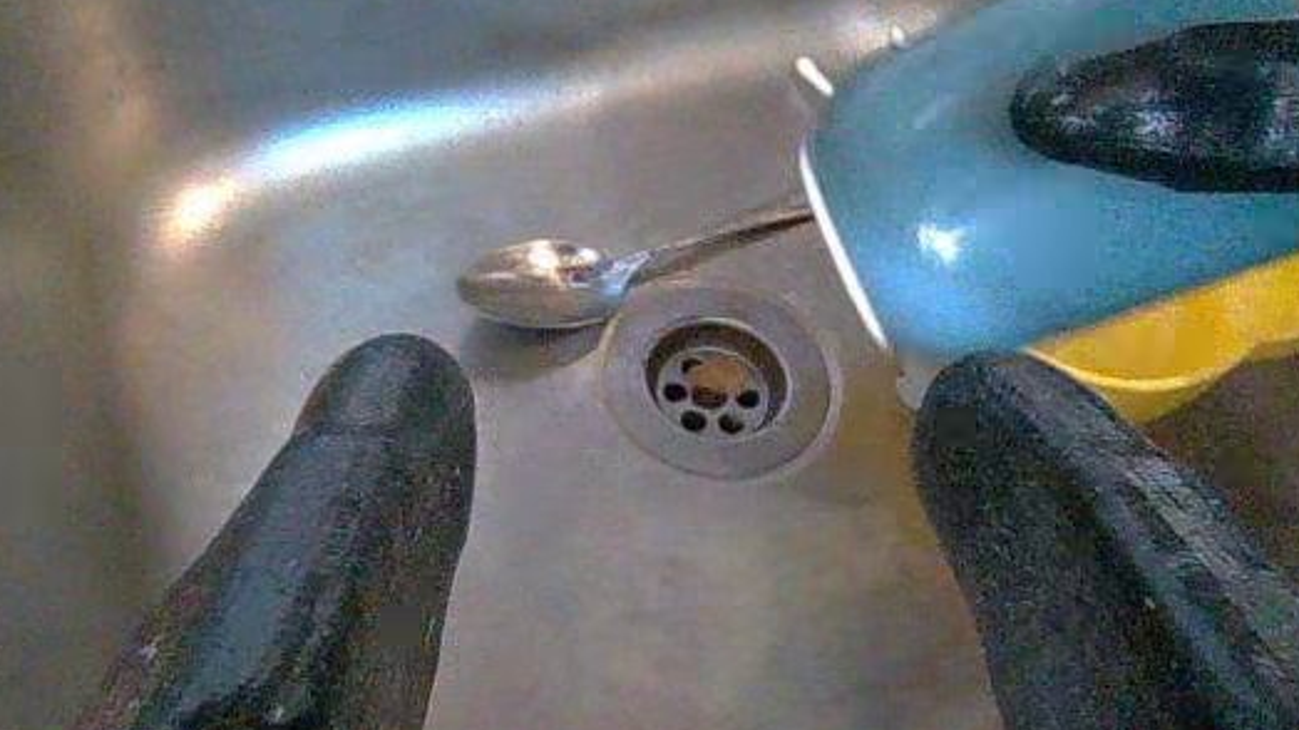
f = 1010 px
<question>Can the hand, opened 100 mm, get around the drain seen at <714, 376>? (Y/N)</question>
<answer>Y</answer>
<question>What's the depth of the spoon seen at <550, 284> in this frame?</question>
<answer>Looks like 359 mm.</answer>
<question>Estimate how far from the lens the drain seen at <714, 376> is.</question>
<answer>Looks like 369 mm.</answer>
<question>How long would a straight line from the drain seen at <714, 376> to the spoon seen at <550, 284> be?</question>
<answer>69 mm</answer>
